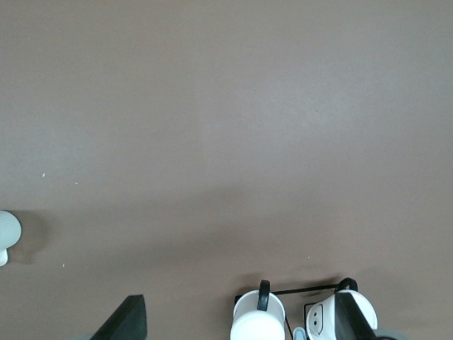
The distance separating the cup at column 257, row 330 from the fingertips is 378 millimeters.
